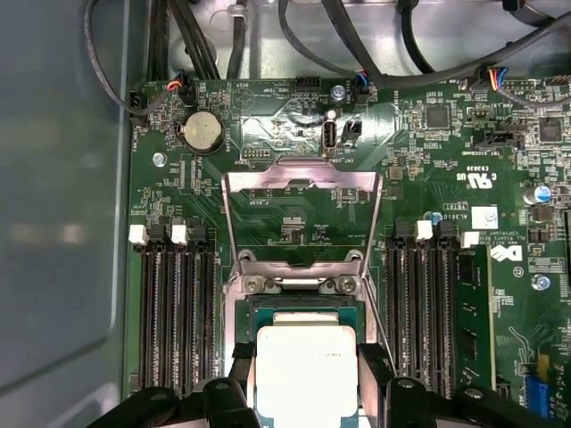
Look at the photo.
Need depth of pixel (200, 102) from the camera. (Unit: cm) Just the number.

18.9

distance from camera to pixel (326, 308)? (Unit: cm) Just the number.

15.4

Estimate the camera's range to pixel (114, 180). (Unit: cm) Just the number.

17.8

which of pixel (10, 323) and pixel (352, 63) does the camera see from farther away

pixel (352, 63)

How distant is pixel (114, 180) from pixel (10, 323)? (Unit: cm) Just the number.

8.4

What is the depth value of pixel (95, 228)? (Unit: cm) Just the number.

16.1

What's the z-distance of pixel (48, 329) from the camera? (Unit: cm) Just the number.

12.9

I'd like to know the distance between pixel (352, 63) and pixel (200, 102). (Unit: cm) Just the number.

9.0

